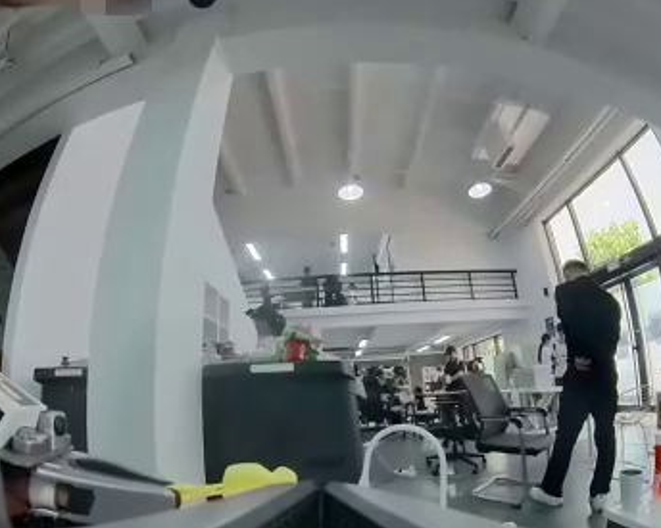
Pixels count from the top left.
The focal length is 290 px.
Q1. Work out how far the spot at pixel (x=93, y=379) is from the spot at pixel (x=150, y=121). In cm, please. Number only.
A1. 82.0

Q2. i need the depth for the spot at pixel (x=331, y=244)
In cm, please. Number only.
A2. 680.7

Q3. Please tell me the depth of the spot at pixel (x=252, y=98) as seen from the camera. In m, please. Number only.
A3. 4.670

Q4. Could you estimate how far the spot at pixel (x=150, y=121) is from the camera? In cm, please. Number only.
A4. 87.4

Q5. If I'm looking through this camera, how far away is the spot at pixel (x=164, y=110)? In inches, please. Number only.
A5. 35.1

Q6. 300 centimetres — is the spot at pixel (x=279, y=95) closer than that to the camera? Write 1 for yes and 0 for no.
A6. 0

